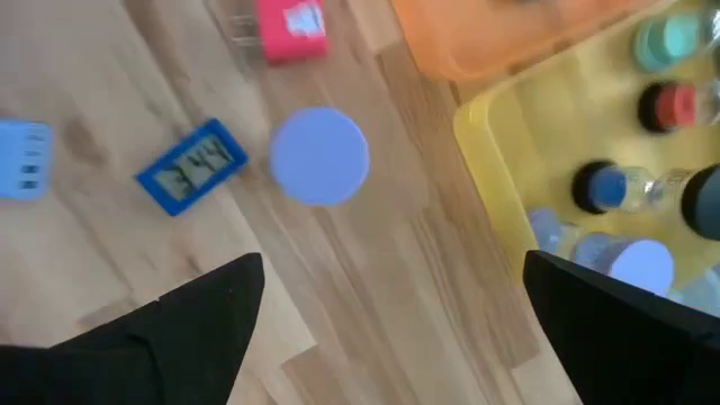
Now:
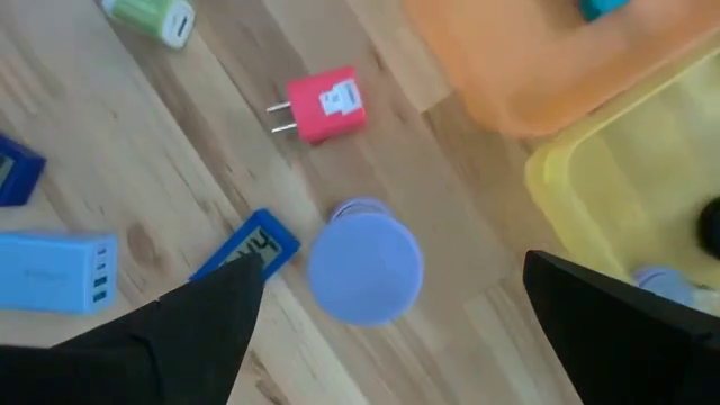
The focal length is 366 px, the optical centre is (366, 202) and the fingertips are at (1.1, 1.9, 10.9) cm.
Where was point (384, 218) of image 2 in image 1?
[342, 114]
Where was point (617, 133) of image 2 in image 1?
[527, 95]
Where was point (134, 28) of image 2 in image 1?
out of view
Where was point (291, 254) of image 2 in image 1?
[240, 166]
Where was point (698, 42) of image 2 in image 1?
[589, 24]
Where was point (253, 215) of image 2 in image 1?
[205, 123]
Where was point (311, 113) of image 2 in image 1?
[275, 24]
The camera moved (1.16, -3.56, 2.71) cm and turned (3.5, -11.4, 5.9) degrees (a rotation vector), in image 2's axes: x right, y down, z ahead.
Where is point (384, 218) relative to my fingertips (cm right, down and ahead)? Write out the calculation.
In image 1: (342, 114)
Lens distortion: small
With the camera's turn undone = (342, 114) rotated by (-3.5, 11.4, -5.9) degrees = (407, 136)
Parallax in y = 136 - 218 = -82 px
Pixels from centre = 136 - 202 = -66 px
Depth = (focal length * move down - pixels from centre * move ahead) / parallax = (366 * (-3.56) - (-66) * 2.71) / (-82) = (-1302.96 - (-178.86)) / (-82) = -1124.1 / (-82) = 13.7 cm
Right of the camera = (x - centre x) * depth / focal length = (384 - 366) * 13.7 / 366 = 0.7 cm
Down from the camera = (y - centre y) * depth / focal length = (218 - 202) * 13.7 / 366 = 0.6 cm
From the fingertips = (right, down, depth) - fingertips = (0.7, 0.6, 13.7) - (1.1, 1.9, 10.9) = (-0.4, -1.3, 2.8) cm
Would closing now pinch that exact spot? no
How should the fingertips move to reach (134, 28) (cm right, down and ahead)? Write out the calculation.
In image 1: out of view, so can't triangulate
Estimated depth ~ 20.7 cm
Right of the camera ~ -13.3 cm
Down from the camera ~ -10.0 cm
From the fingertips = (right, down, depth) - fingertips = (-13.3, -10.0, 20.7) - (1.1, 1.9, 10.9) = (-14.4, -11.9, 9.8) cm
Would closing now pinch that exact spot? no
